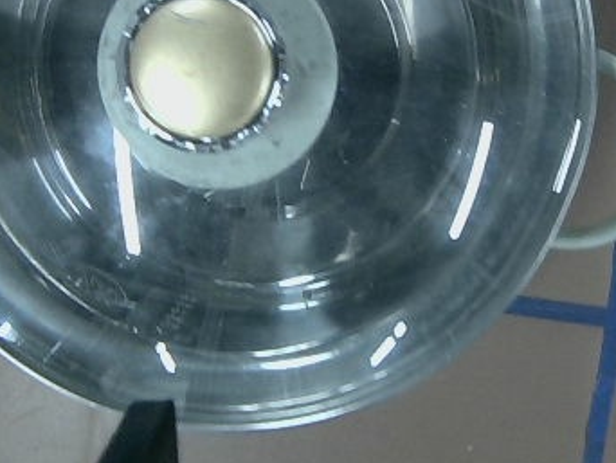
Would you say the lid at (x=227, y=45) is less than 9.4 inches from the gripper's fingertips?
[A] Yes
[B] No
A

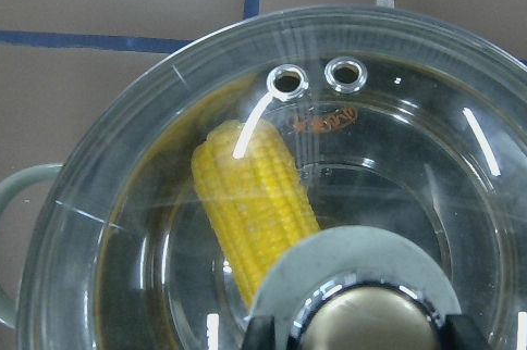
Would you say the corn at (x=254, y=198) is less than 7 inches from the gripper's fingertips?
[A] Yes
[B] No
A

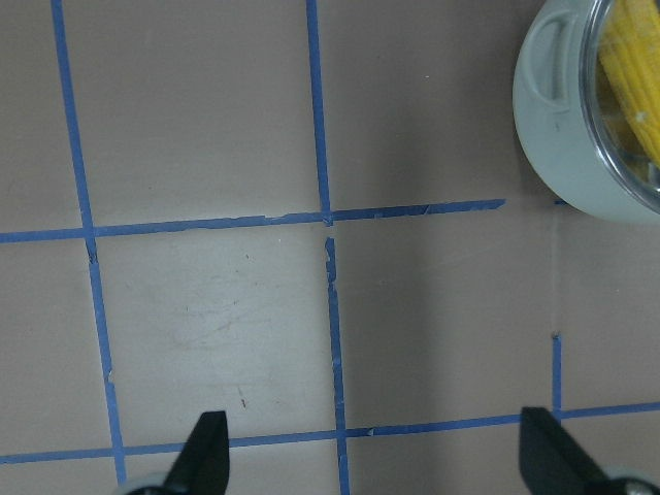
Would you say the lid at (x=620, y=69) is less than 20 inches from the gripper's fingertips?
[A] Yes
[B] No
A

